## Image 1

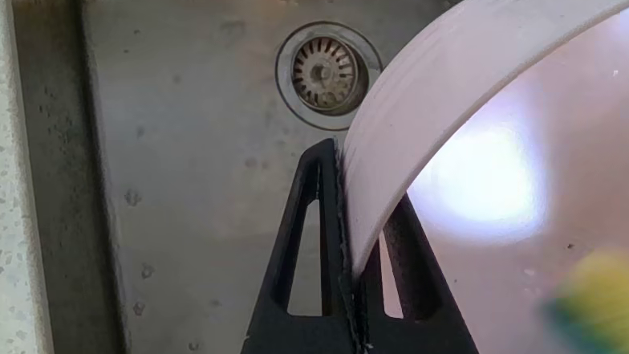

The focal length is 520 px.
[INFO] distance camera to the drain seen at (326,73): 54.6 cm
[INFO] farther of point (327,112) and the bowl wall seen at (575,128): point (327,112)
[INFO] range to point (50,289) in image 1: 26.1 cm
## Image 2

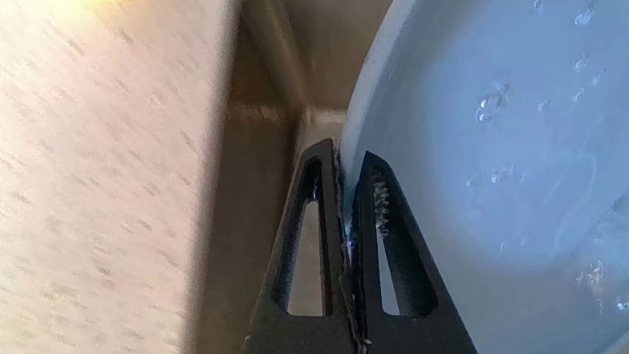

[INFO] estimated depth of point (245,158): 27.8 cm
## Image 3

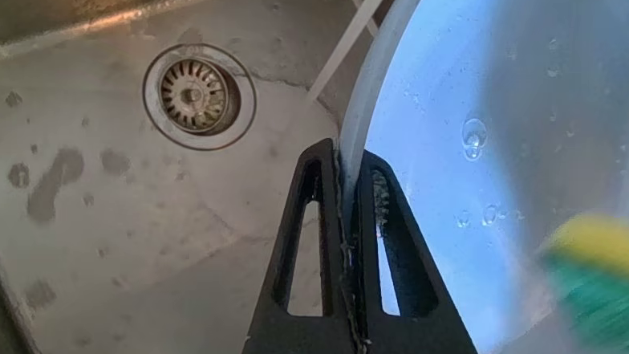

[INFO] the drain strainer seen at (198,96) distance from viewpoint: 53.5 cm
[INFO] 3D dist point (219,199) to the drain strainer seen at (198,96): 11.0 cm
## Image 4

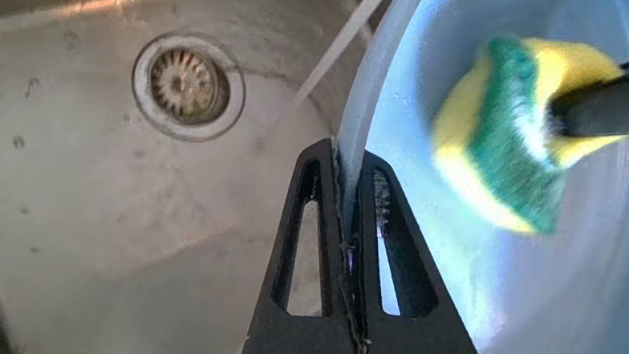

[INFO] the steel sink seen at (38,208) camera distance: 43.9 cm
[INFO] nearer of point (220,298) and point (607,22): point (607,22)
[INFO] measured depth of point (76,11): 49.7 cm
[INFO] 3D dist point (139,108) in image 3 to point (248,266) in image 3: 18.9 cm
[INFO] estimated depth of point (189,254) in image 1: 47.6 cm
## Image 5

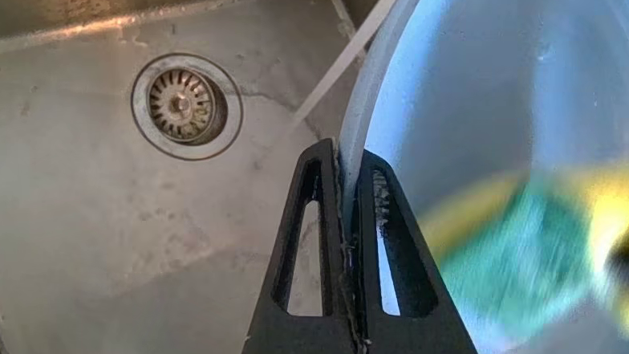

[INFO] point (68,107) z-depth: 48.3 cm
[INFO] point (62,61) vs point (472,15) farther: point (62,61)
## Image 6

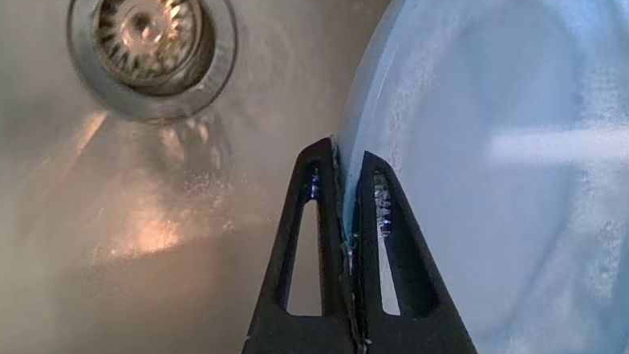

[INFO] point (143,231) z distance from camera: 36.2 cm
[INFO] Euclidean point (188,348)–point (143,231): 9.8 cm
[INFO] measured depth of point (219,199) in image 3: 51.4 cm
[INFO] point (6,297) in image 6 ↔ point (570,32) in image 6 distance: 34.4 cm
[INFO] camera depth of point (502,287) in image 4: 21.1 cm
